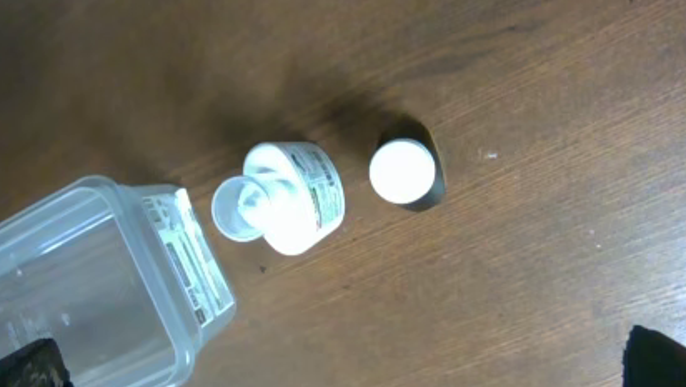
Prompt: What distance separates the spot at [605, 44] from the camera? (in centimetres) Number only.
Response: 32.9

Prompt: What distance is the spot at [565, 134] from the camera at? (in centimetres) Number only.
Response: 33.9

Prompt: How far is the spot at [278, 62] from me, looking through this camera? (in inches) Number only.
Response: 14.7

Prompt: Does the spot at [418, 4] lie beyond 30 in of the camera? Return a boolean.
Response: False

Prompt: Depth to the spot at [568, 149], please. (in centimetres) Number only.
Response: 34.0

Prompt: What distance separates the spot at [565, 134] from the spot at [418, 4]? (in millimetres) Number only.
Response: 124

